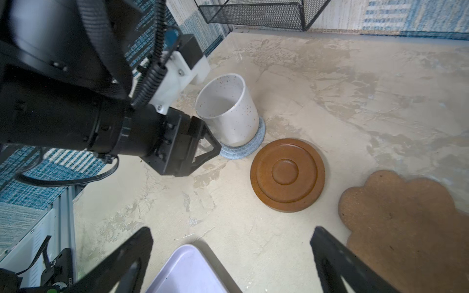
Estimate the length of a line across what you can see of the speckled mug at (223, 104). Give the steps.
Real size ≈ 11.9 cm
Endpoints: (213, 79), (240, 145)
Apparent size = √((240 − 213)² + (145 − 79)²) = 71 px
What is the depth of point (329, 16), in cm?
37.9
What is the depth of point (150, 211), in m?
0.337
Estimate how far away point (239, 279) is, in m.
0.218
